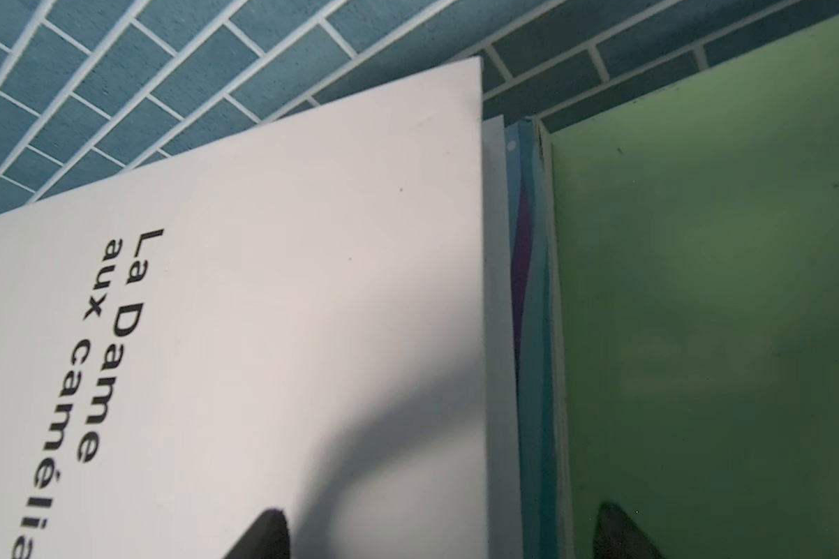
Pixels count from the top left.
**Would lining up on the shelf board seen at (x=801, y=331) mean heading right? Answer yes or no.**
yes

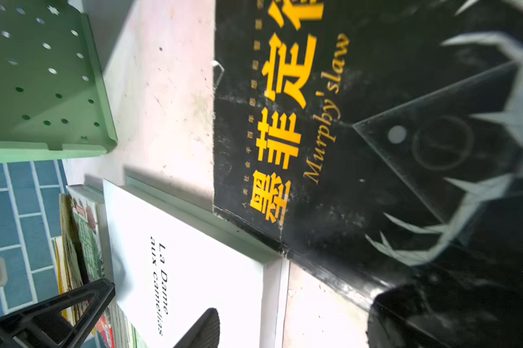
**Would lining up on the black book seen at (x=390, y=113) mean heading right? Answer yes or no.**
yes

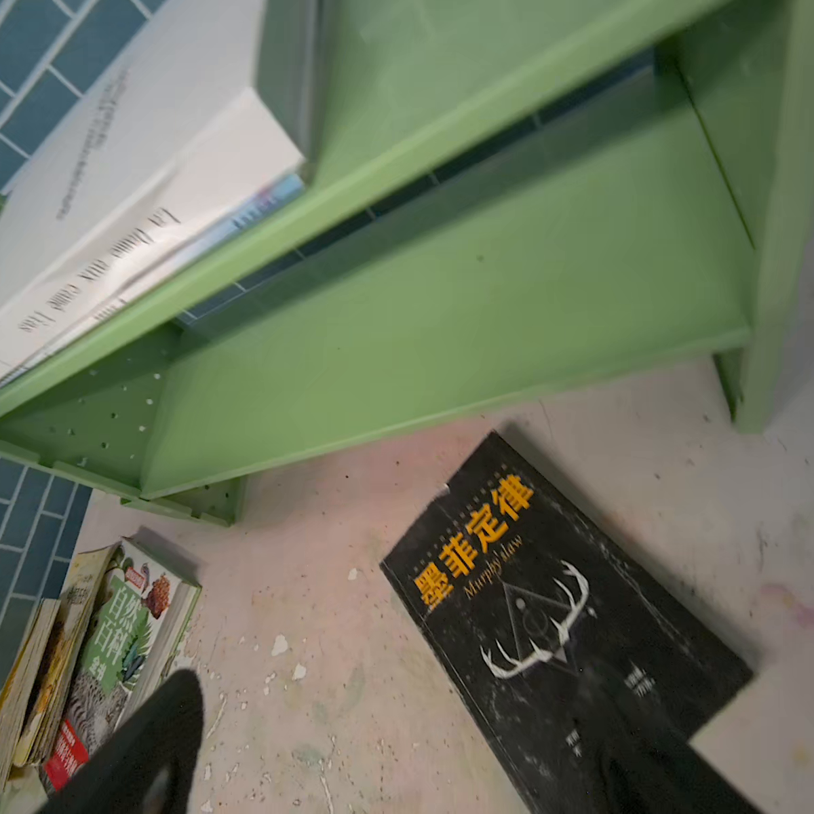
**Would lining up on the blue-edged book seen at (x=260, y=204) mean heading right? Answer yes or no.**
no

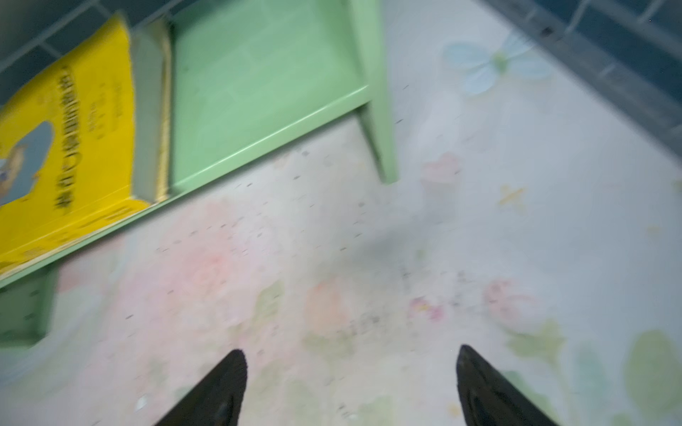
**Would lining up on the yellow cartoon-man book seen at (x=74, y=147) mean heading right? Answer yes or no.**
no

